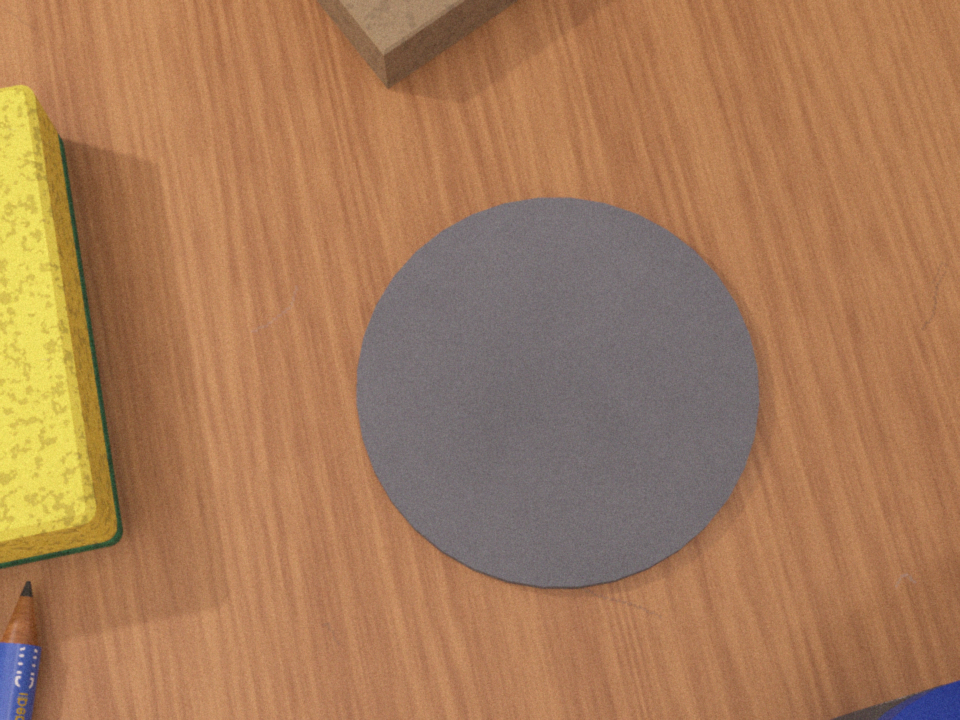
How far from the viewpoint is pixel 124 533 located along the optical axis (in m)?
0.410

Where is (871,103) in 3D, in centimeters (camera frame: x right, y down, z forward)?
(10.5, -6.8, 44.2)

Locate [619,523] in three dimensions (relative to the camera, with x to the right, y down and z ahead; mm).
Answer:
(34, 40, 407)

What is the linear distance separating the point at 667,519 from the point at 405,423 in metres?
0.069

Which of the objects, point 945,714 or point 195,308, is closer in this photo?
point 945,714

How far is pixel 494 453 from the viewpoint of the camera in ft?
1.350

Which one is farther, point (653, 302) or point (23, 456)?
point (653, 302)

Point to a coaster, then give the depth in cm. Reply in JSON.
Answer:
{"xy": [557, 393], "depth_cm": 41.6}

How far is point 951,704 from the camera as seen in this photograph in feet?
0.953

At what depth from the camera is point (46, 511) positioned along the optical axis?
37.8cm

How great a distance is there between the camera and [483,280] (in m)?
0.424

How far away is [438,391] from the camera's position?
1.365 ft

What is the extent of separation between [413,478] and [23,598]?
98mm

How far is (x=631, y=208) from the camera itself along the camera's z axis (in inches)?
17.07

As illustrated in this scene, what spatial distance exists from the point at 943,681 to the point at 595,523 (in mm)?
92

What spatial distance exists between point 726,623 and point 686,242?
0.099 m

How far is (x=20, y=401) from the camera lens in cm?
38.5

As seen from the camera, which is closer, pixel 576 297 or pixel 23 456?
pixel 23 456
